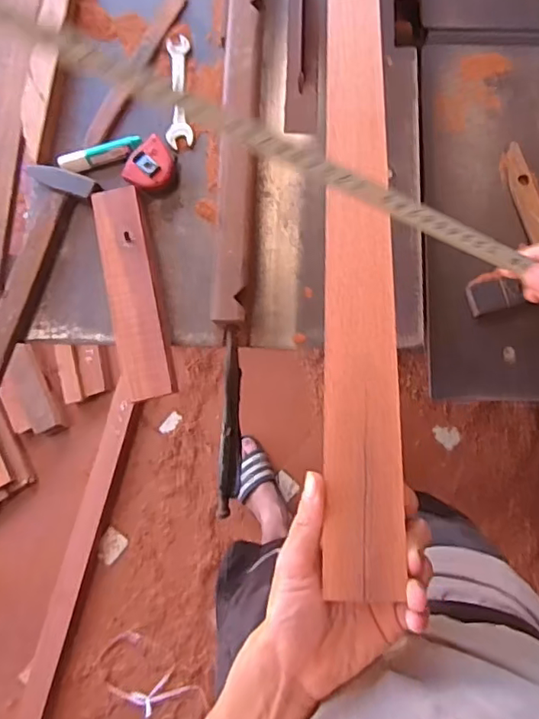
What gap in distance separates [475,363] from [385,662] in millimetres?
383

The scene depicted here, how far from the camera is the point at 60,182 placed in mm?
670

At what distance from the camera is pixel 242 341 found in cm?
66.4

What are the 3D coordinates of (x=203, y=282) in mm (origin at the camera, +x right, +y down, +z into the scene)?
(-79, -108, 686)

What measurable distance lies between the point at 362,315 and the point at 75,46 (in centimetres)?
58.1

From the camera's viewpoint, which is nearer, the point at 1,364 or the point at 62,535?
the point at 1,364

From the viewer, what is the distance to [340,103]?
0.461 meters

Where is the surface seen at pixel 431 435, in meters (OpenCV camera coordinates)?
(0.417, 0.167, 1.400)

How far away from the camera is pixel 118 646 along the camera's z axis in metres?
1.442

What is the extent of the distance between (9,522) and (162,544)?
372 mm

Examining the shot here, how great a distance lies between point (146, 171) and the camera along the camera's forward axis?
2.175 ft

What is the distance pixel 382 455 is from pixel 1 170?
24.69 inches

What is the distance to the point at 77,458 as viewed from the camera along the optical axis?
4.848 feet

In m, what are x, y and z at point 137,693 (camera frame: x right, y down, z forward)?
(-0.278, 0.703, 1.417)

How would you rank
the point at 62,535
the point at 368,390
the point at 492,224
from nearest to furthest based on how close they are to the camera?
the point at 368,390, the point at 492,224, the point at 62,535

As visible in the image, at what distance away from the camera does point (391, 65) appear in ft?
2.143

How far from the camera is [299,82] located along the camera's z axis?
671mm

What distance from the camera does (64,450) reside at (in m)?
1.468

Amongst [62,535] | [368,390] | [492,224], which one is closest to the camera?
[368,390]

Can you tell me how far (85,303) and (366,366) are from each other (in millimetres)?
427

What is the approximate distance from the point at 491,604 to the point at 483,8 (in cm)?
73.4

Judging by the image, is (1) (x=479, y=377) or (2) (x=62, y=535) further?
(2) (x=62, y=535)

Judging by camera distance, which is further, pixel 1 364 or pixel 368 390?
pixel 1 364
